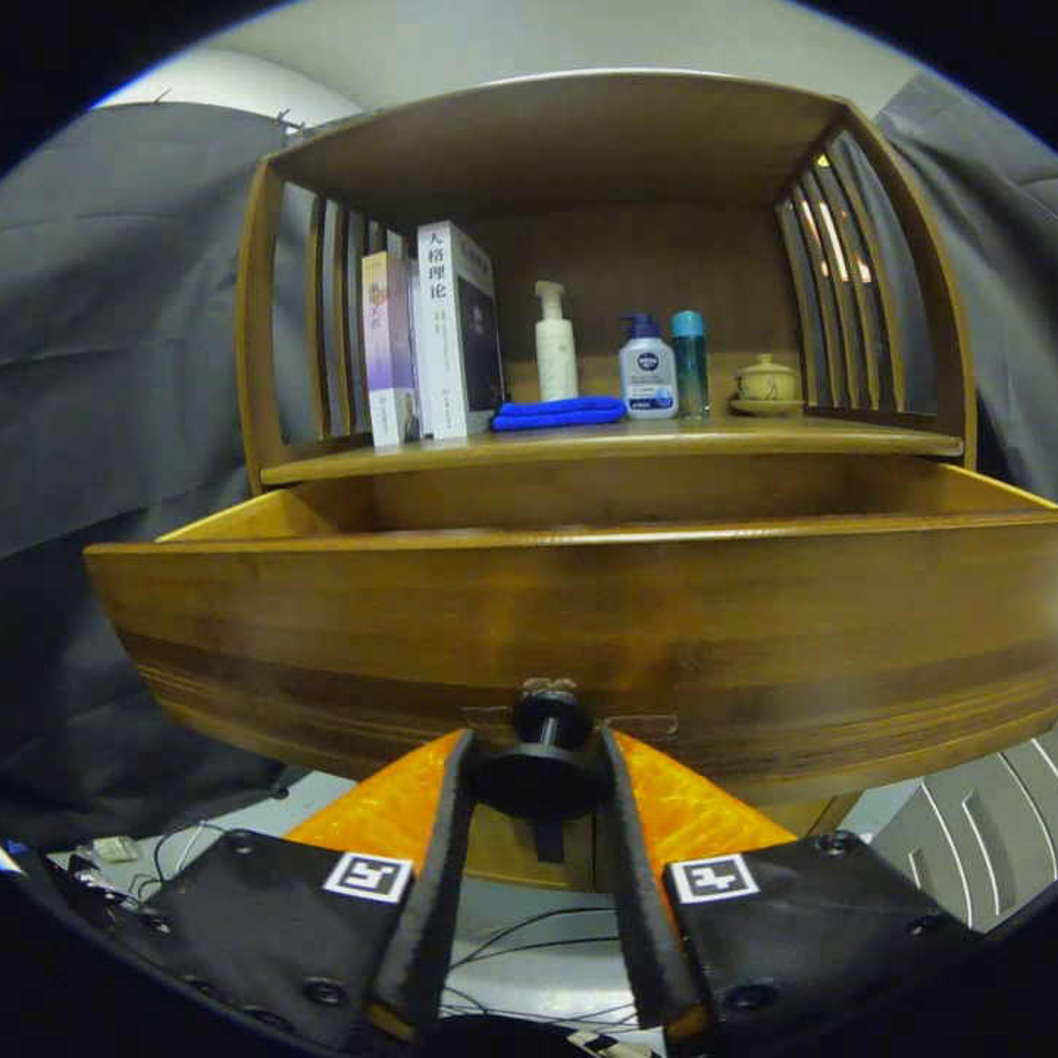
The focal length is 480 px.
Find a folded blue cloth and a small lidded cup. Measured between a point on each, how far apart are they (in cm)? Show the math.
Folded blue cloth: at (562, 418), depth ≈ 45.2 cm
Small lidded cup: at (767, 385), depth ≈ 46.1 cm
Offset in the image plane ≈ 23.3 cm
Depth offset = 46.1 - 45.2 = 0.9 cm
Straight-line distance = sqrt(offset in the image plane^2 + depth offset^2) = sqrt(23.3^2 + 0.9^2) = 23.3 cm
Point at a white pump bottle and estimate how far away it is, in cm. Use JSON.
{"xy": [554, 346], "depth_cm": 48.4}
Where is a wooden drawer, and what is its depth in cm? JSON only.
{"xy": [612, 617], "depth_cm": 14.1}
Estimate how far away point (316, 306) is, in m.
0.382
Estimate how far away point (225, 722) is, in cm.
20.6
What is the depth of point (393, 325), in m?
0.411
